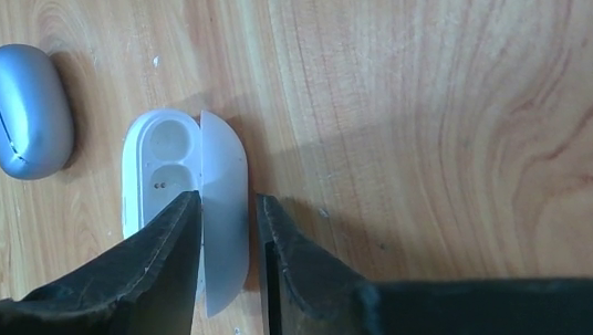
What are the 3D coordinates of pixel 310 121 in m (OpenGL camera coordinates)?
(0.004, 0.014, -0.143)

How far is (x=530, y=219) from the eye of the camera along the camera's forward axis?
0.114 m

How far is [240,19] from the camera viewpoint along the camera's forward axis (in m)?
0.154

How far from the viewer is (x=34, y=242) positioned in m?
0.238

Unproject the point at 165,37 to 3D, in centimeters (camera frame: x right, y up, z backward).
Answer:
(-5.0, 4.9, -17.4)

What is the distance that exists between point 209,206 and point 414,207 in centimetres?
5.8

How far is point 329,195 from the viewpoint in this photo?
0.142 m

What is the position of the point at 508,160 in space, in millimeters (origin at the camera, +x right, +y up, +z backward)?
(49, 2, -115)

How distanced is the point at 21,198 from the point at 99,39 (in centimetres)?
10.7

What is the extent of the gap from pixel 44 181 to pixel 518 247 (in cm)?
21.1

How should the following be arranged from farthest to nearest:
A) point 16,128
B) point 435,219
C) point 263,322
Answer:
point 16,128
point 263,322
point 435,219

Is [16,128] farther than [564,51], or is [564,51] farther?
[16,128]

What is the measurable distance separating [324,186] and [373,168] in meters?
0.016

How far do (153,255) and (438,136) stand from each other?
76mm

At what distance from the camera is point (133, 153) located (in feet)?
0.466

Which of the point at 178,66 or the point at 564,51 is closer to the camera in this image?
the point at 564,51

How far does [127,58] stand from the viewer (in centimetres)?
18.6

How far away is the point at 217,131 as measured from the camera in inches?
5.71

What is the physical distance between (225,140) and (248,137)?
1.3cm

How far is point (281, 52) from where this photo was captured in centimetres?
14.6

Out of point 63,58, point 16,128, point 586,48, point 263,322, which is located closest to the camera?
point 586,48

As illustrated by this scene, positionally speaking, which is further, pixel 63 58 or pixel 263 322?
pixel 63 58

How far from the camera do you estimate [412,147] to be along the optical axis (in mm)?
127
